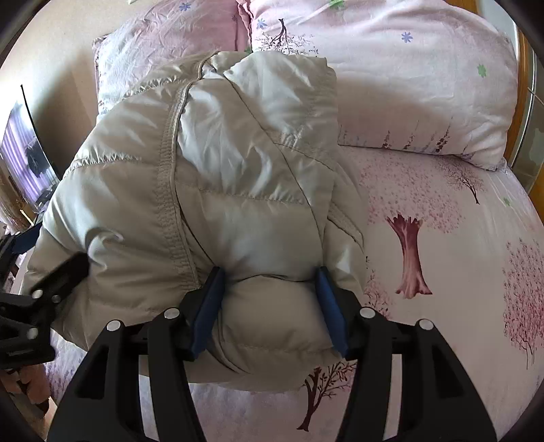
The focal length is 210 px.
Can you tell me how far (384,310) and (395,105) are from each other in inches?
10.13

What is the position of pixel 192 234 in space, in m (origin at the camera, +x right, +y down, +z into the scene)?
(-0.041, 0.006, 0.106)

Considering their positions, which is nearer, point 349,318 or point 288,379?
point 349,318

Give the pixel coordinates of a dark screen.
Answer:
(27,159)

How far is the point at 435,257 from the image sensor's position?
164 mm

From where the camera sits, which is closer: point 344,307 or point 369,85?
point 344,307

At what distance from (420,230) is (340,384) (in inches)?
6.80

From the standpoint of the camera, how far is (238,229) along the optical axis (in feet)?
0.348

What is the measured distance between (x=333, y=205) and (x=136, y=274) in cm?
12.1

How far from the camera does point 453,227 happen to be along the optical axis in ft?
0.593

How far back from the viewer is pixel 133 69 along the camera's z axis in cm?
27.0

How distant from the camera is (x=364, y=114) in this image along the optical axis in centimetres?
24.9

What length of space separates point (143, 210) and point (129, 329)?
0.061 m

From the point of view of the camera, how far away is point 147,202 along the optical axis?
9.9 cm

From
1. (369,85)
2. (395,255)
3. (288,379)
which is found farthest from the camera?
(369,85)

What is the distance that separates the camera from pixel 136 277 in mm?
91

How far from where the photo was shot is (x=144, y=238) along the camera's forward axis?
0.312 ft

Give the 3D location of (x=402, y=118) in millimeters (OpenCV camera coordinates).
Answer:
(184, -147, 229)
